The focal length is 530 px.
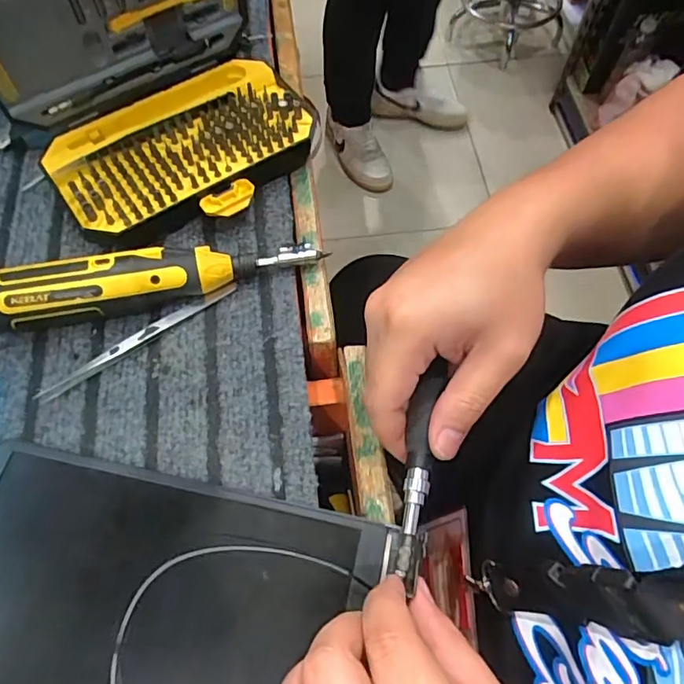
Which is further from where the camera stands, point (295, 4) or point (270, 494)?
point (295, 4)

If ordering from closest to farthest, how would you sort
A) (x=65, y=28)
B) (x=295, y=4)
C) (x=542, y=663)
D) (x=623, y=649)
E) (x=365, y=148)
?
(x=623, y=649) → (x=542, y=663) → (x=65, y=28) → (x=365, y=148) → (x=295, y=4)

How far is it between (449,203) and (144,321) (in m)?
1.149

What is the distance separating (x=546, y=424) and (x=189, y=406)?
0.215 m

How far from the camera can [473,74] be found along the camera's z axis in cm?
161.7

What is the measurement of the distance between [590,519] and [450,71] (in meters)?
1.591

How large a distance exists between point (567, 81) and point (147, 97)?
55.75 inches

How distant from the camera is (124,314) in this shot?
1.107ft

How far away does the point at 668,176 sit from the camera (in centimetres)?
31.9

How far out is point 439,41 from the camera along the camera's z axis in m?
1.680

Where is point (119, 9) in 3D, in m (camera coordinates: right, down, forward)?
(-0.147, -0.219, 0.349)

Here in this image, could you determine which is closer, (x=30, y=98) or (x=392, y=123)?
(x=30, y=98)

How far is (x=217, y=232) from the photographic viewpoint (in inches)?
14.63

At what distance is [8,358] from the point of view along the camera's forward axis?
328mm

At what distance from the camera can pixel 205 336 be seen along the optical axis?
0.335m

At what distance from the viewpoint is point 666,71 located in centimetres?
125.5

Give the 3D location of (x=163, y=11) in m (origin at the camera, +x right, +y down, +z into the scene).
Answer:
(-0.125, -0.232, 0.371)

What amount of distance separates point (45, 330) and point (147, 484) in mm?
128

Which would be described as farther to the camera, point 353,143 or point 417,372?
point 353,143

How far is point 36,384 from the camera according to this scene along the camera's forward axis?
320 millimetres

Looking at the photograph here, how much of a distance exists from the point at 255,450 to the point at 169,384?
6.8cm

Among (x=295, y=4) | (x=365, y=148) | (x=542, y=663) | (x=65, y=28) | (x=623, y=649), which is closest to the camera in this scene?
(x=623, y=649)

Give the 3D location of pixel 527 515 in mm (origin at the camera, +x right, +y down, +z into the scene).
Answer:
(107, 100, 306)
